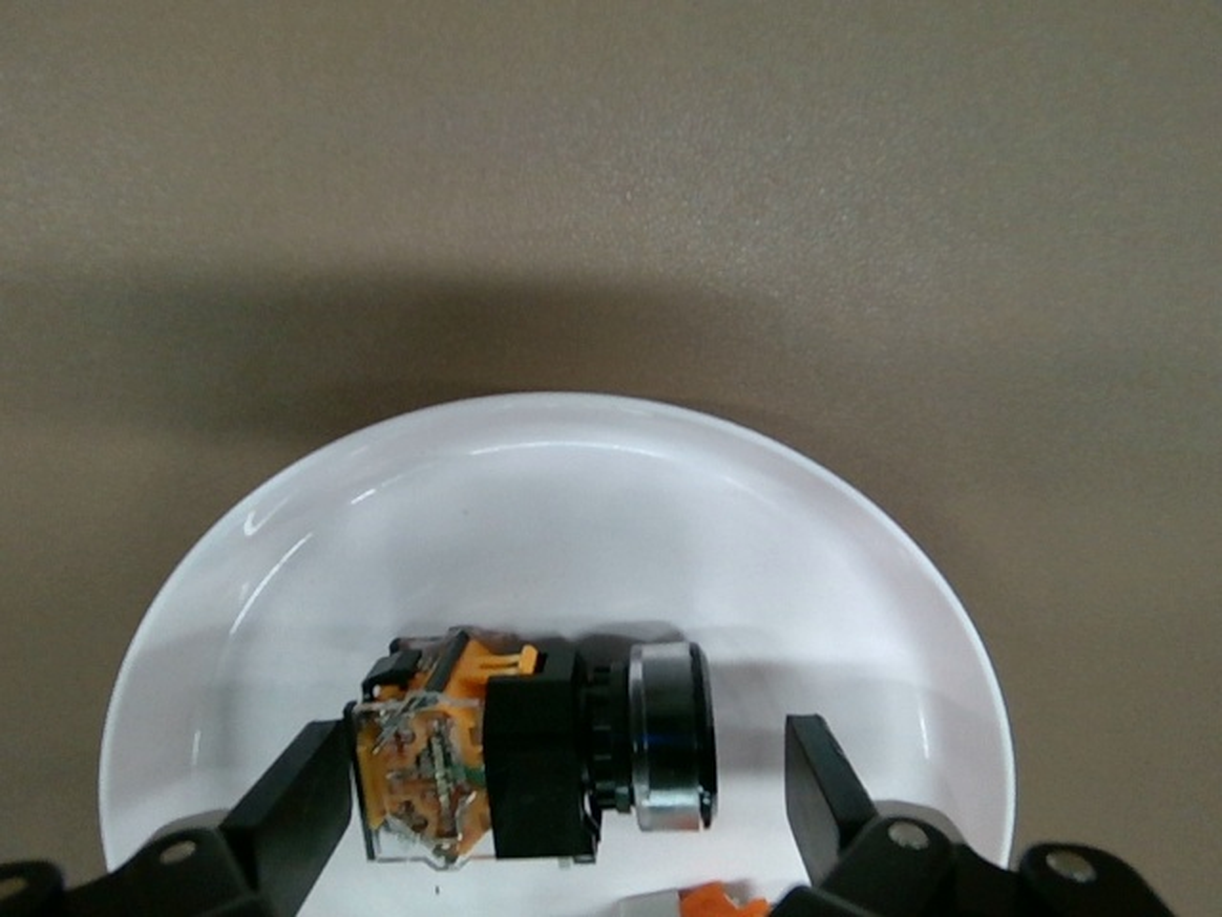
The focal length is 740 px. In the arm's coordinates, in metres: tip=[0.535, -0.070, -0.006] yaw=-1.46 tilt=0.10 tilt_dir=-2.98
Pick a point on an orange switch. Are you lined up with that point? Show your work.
Orange switch: pixel (514, 746)
Going straight down, the gripper lands at: (566, 730)
Offset right in the image ≈ -0.008 m
Offset up in the image ≈ 0.015 m (measured parallel to the ground, though from here the point appears below the landing spot)
Image right, in the arm's axes = (cos(yaw), sin(yaw)) = (cos(-1.46), sin(-1.46)) = (0.111, -0.994)
Image up, in the arm's axes = (-sin(yaw), cos(yaw)) = (0.994, 0.111)
Move = offset right × image right + offset up × image up = -0.008 × (0.111, -0.994) + 0.015 × (0.994, 0.111) = (0.014, 0.010) m
Goal = tip + move = (0.535, -0.070) + (0.014, 0.010) = (0.549, -0.060) m
Distance to move = √(0.014² + 0.010²) = 0.017 m
Lined up (within 0.02 m)? 0.017 < 0.02, so yes
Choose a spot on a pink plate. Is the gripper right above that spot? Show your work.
Pink plate: pixel (552, 497)
Going straight down, the gripper lands at: (566, 730)
Offset right in the image ≈ -0.002 m
Offset up in the image ≈ 0.055 m
Image right, in the arm's axes = (cos(yaw), sin(yaw)) = (cos(-1.46), sin(-1.46)) = (0.111, -0.994)
Image up, in the arm's axes = (-sin(yaw), cos(yaw)) = (0.994, 0.111)
Move = offset right × image right + offset up × image up = -0.002 × (0.111, -0.994) + 0.055 × (0.994, 0.111) = (0.054, 0.008) m
Goal = tip + move = (0.535, -0.070) + (0.054, 0.008) = (0.589, -0.062) m
Distance to move = √(0.054² + 0.008²) = 0.055 m
Lined up (within 0.02 m)? 0.055 ≥ 0.02, so no
